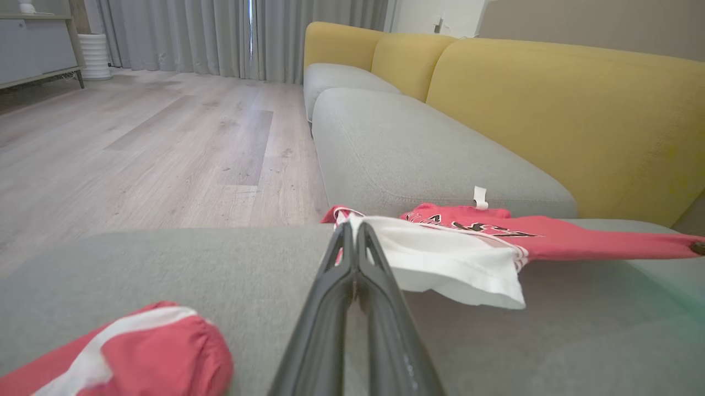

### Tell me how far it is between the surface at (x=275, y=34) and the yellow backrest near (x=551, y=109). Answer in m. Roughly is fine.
~3.0 m

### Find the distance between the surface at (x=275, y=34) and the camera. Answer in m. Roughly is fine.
~2.9 m

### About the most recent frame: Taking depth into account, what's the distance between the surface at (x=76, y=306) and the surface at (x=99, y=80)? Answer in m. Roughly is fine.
~3.0 m

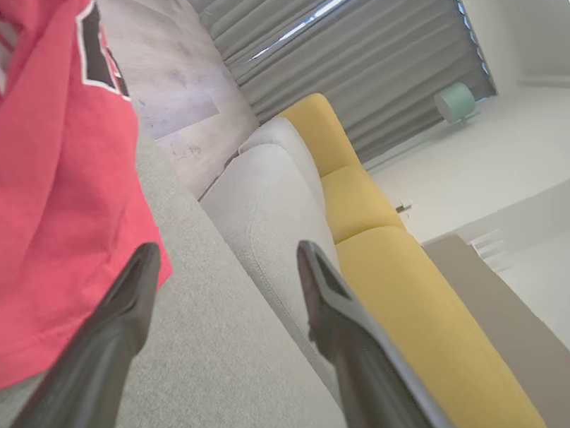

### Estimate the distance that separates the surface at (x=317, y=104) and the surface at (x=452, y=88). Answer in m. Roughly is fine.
~1.2 m

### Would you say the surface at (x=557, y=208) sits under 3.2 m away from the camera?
Yep

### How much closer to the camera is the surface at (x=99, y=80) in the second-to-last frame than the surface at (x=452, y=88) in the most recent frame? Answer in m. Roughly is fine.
0.9 m

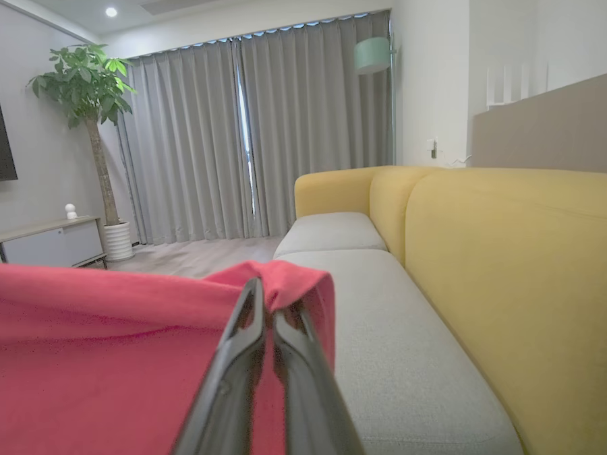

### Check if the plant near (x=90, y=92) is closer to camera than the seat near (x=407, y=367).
Nope

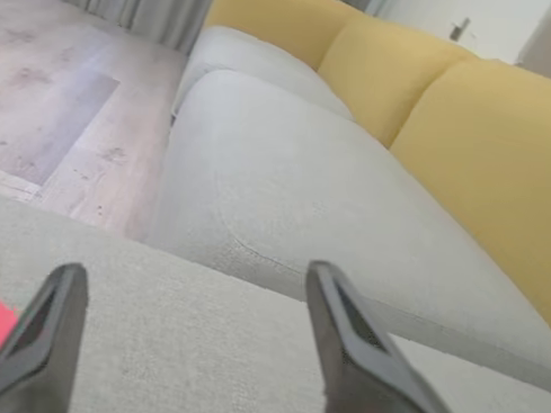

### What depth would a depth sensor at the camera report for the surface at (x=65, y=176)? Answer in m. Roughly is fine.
~1.3 m

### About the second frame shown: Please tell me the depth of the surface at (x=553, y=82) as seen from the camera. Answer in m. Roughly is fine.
~3.0 m

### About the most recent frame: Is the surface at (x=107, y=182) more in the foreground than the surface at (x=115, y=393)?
Nope

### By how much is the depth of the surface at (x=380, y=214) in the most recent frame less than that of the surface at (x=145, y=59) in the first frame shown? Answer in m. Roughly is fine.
1.9 m

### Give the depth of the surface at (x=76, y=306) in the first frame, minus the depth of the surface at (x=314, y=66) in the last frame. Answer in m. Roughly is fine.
-2.6 m

